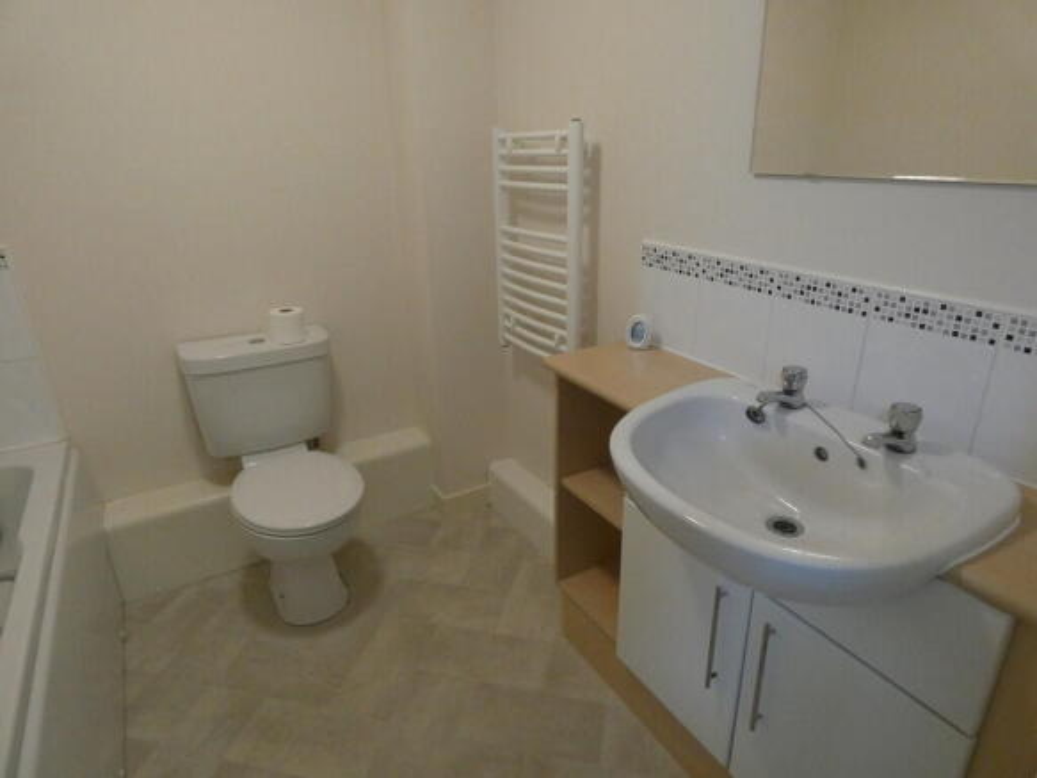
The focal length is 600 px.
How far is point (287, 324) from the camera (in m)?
1.948
